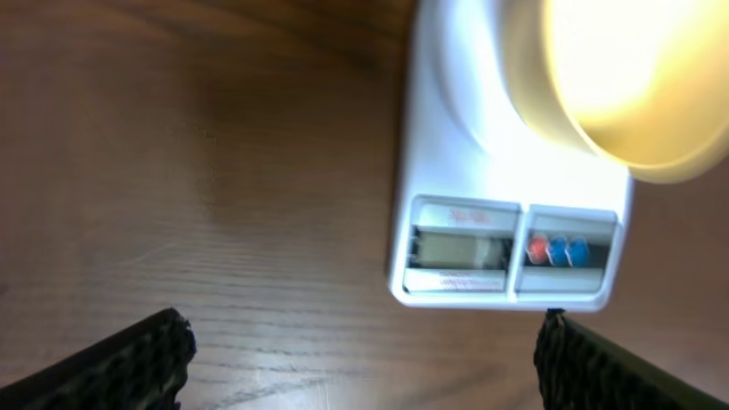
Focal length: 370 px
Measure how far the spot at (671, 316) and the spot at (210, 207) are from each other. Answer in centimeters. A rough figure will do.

I get 34 centimeters.

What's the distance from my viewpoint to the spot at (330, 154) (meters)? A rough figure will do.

It's roughly 0.21 meters from the lens.

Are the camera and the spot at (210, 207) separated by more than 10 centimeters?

yes

